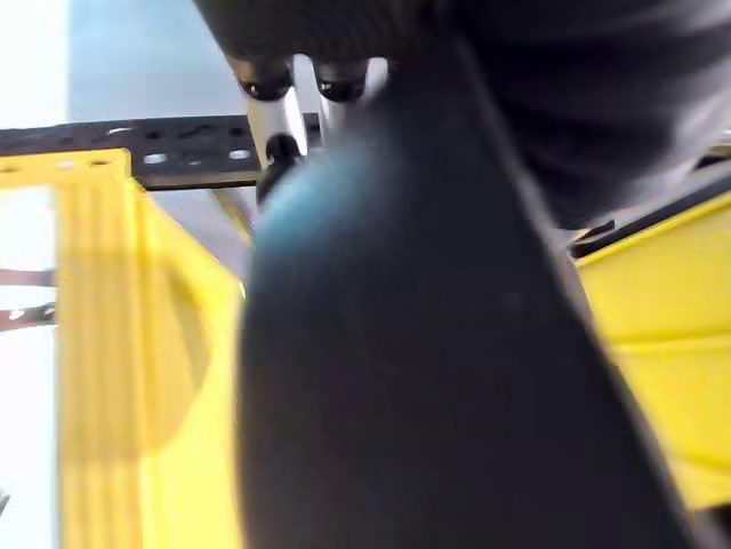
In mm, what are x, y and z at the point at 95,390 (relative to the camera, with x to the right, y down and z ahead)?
(-87, 30, 113)

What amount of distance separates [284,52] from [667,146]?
67mm

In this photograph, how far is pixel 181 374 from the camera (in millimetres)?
163

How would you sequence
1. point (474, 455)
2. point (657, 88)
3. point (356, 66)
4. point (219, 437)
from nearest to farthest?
point (657, 88) < point (474, 455) < point (356, 66) < point (219, 437)

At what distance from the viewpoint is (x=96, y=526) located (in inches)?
3.96

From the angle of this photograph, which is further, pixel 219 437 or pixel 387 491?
pixel 219 437

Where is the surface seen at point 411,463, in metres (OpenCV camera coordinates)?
(0.007, 0.031, 0.066)

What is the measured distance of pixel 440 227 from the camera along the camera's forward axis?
0.250ft

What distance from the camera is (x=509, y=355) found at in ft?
0.22

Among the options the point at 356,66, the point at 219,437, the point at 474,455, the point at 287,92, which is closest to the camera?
the point at 474,455

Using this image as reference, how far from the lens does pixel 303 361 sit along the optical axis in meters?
0.08

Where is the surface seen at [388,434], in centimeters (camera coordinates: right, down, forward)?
(0.3, 2.6, 6.8)

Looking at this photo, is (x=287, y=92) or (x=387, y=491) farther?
(x=287, y=92)

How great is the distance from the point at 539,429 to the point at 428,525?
0.03 m

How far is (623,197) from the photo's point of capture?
67 mm

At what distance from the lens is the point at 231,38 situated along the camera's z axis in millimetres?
71

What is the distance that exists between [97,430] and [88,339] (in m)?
0.03

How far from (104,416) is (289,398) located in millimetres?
73

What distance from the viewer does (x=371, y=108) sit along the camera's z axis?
0.278ft

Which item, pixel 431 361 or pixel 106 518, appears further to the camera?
pixel 106 518

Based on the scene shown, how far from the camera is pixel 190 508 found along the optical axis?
0.480 feet

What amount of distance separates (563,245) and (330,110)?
3.12 inches

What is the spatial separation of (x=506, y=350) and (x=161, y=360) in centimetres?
12.5
